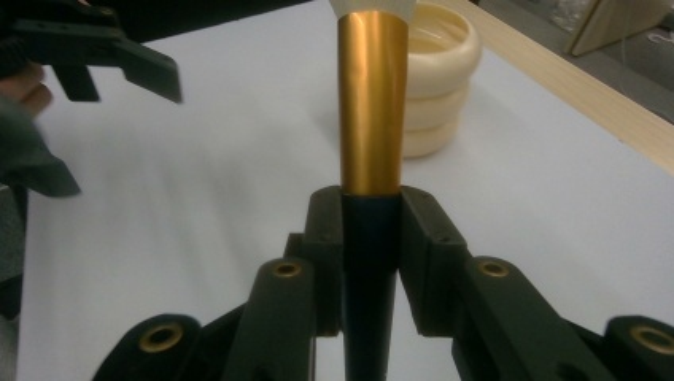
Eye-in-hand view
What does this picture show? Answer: Your gripper is holding a brush with a gold band and dark handle over a white surface, with a cream ringed container behind it and another dark gripper at the upper left.
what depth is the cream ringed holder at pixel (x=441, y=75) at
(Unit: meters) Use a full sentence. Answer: The scene depth at the cream ringed holder at pixel (x=441, y=75) is 0.237 metres.
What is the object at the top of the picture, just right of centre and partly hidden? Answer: It is a cream-coloured, round container with a ringed, stacked-looking side.
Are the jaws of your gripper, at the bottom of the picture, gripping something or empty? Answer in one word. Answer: Gripping
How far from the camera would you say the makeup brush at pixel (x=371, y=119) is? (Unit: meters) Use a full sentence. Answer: The makeup brush at pixel (x=371, y=119) is at a depth of 0.079 metres.
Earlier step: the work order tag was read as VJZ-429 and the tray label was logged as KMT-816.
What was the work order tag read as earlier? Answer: It was VJZ-429.
